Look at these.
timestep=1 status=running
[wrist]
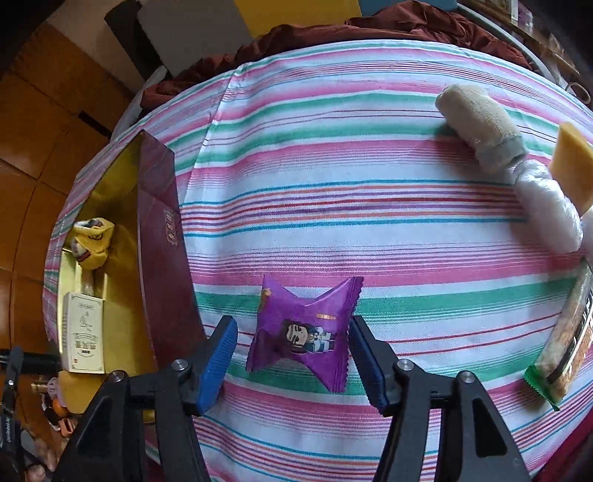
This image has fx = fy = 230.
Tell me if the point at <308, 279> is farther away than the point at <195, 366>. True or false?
True.
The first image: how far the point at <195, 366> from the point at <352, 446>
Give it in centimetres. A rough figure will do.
About 12 cm.
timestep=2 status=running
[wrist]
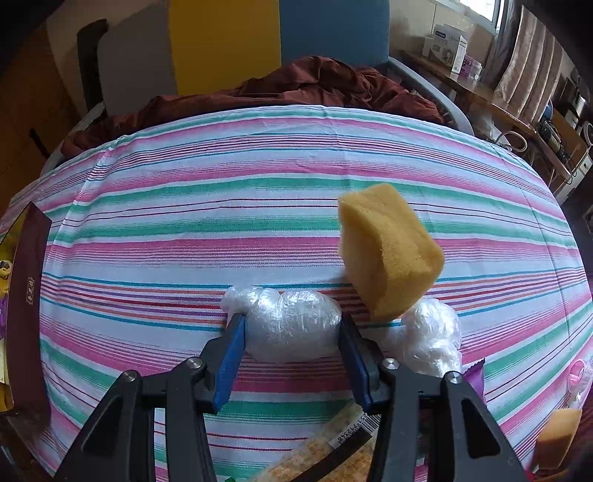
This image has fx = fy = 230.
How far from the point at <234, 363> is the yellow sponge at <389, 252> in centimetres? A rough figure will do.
About 8 cm.
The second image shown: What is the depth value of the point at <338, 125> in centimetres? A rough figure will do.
About 27 cm.
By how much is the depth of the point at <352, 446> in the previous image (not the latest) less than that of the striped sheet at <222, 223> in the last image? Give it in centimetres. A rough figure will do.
9 cm.
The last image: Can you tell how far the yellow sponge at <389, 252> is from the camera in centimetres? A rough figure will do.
About 9 cm.
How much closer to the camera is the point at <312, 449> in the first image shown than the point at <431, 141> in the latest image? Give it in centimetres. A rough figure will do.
16 cm.
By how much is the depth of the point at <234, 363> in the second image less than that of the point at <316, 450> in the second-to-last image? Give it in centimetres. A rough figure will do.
3 cm.
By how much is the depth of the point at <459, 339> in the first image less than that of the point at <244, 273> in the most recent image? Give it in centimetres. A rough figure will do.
7 cm.
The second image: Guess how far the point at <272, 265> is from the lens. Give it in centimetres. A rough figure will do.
About 18 cm.
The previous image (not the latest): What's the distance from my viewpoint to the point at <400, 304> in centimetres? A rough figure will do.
About 13 cm.
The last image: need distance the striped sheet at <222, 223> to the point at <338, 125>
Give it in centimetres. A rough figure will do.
About 21 cm.
